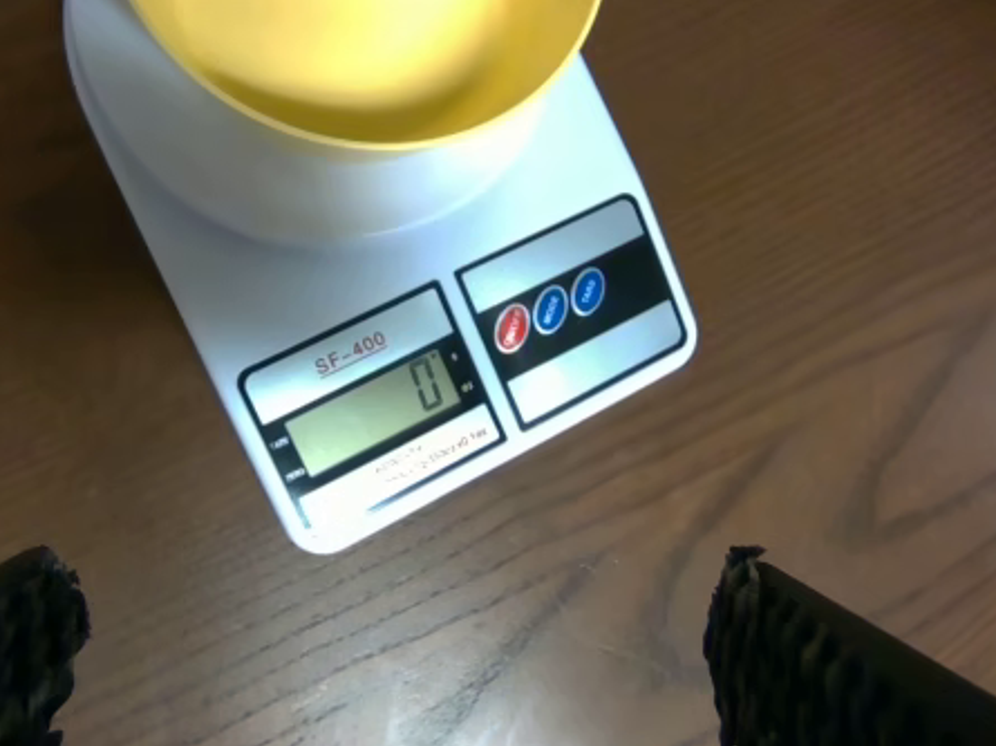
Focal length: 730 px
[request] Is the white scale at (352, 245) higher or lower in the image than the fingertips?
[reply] The white scale at (352, 245) is higher in the image.
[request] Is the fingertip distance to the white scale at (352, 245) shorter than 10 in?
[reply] Yes.
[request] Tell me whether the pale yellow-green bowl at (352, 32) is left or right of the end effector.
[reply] Horizontally, the pale yellow-green bowl at (352, 32) is offset from the gripper to the left.
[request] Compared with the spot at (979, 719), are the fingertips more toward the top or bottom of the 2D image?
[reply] The fingertips are closer to the top edge than the spot at (979, 719).
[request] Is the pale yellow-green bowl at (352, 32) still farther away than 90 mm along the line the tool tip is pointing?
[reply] Yes.
